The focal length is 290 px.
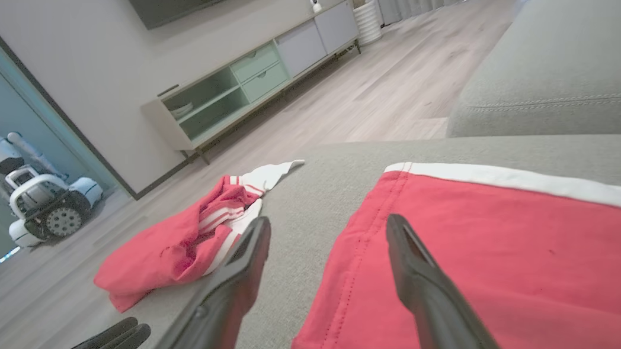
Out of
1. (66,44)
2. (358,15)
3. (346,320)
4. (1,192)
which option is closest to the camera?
(346,320)

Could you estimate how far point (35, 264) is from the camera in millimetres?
1916

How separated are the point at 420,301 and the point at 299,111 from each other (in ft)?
7.086

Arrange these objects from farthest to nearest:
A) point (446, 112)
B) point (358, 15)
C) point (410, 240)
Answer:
point (358, 15) → point (446, 112) → point (410, 240)

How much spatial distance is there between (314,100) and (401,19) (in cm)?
216.2

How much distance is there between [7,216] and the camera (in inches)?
88.29

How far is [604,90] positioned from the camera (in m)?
0.328

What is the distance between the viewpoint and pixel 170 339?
6.1 centimetres

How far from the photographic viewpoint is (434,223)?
148mm

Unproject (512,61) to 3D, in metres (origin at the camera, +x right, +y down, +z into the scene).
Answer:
(0.322, -0.181, 0.462)

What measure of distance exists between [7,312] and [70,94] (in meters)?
1.262

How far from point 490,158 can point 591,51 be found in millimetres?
283

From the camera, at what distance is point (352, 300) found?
0.126 m

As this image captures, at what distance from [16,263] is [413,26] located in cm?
398.8

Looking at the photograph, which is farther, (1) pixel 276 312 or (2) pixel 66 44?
(2) pixel 66 44

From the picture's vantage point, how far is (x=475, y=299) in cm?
11.0

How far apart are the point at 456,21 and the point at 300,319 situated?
2.852 m

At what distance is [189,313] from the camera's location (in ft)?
0.223

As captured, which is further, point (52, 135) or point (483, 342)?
point (52, 135)

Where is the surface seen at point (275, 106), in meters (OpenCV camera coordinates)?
(-0.305, -0.587, 2.633)

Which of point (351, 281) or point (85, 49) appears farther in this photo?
point (85, 49)

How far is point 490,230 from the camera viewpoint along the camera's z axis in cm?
13.4

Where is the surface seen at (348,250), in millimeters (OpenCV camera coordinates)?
(20, 39, 147)
